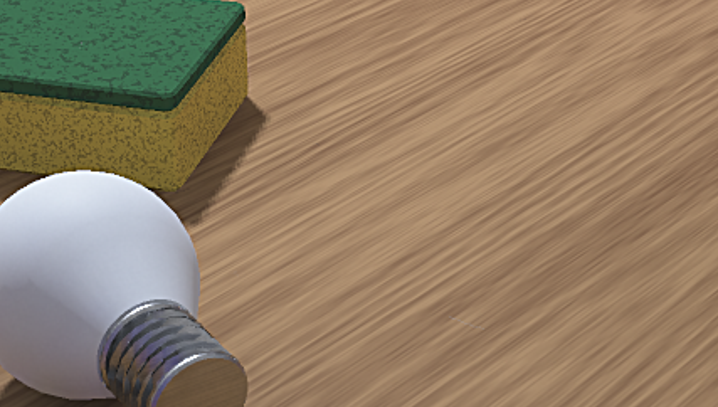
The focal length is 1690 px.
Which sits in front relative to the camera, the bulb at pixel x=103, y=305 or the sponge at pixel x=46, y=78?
The bulb is closer.
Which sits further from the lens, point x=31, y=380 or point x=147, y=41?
I think point x=147, y=41.
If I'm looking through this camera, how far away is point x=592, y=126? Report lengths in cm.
55.4 centimetres, roughly.
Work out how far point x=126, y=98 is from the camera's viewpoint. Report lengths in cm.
It's roughly 50.2 centimetres from the lens.
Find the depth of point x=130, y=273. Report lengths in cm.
Depth: 39.2 centimetres.
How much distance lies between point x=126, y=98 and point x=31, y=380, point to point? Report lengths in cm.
About 12.1 centimetres apart.
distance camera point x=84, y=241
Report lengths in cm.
Close to 39.4 centimetres.
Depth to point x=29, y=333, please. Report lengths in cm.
About 39.5 centimetres.
